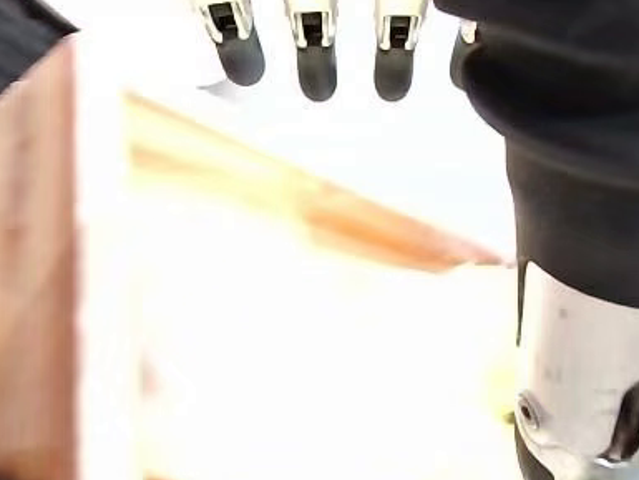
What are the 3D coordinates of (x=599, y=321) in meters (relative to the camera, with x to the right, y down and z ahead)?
(0.047, 0.014, 0.081)

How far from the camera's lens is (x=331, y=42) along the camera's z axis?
0.163 metres

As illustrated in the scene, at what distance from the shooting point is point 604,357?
0.283ft

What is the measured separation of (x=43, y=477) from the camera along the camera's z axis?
0.459 ft

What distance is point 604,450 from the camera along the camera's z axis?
10.1 centimetres

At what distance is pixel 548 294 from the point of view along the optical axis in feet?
0.282

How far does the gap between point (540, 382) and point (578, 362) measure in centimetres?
1.3

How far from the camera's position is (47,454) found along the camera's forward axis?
14.1cm

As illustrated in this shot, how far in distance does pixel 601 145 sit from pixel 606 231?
0.018 metres

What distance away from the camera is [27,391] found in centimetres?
15.4

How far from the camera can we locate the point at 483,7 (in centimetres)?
5.6

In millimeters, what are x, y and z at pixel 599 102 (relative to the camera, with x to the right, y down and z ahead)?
(34, -17, 57)

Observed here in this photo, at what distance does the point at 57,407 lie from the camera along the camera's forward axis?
0.473 feet

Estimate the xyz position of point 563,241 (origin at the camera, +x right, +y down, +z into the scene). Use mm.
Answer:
(39, 0, 77)

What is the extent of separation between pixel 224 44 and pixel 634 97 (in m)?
0.129

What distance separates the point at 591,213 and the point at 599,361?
0.108ft

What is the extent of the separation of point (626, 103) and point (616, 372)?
0.054 m

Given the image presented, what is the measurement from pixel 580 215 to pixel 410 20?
99 millimetres
